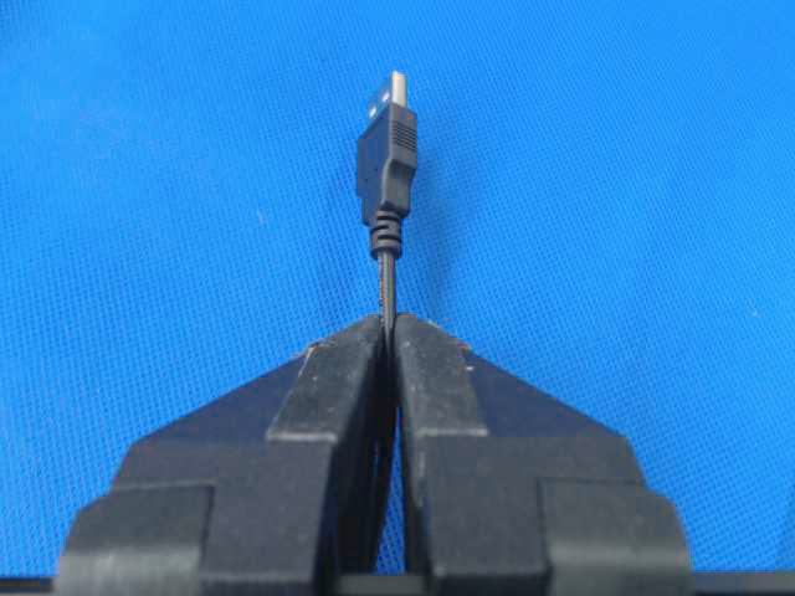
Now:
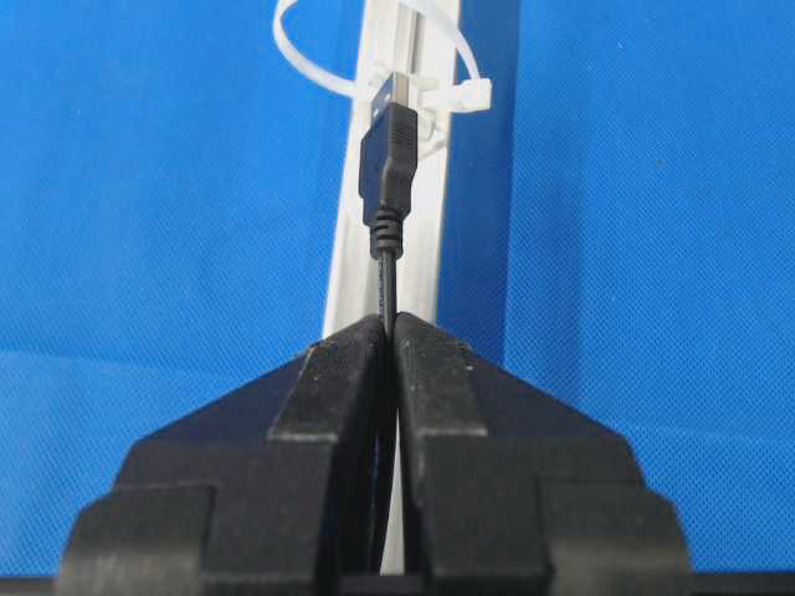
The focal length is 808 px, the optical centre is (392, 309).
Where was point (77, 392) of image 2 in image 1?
out of view
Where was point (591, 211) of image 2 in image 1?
out of view
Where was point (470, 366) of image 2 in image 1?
on the gripper
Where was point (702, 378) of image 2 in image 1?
out of view
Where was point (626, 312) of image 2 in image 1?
out of view
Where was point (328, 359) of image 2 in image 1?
on the gripper
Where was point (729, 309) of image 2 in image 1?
out of view
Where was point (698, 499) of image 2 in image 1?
out of view
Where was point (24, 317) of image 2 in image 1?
out of view
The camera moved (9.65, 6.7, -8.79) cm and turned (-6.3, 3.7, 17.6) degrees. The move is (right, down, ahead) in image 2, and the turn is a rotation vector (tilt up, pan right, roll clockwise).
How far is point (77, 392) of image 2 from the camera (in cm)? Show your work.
Same point in image 1: out of view, so can't triangulate
Estimated depth ≈ 23.2 cm
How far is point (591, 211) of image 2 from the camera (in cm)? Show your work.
Same point in image 1: out of view, so can't triangulate
Estimated depth ≈ 25.9 cm
